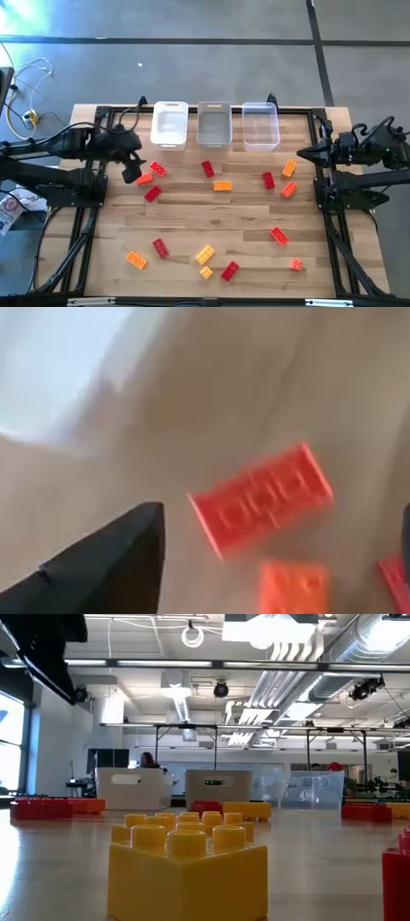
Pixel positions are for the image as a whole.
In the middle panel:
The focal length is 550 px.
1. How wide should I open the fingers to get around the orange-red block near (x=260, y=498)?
3.3 centimeters
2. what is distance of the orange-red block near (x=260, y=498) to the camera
27.3 centimeters
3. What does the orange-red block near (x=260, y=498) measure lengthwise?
6.5 centimeters
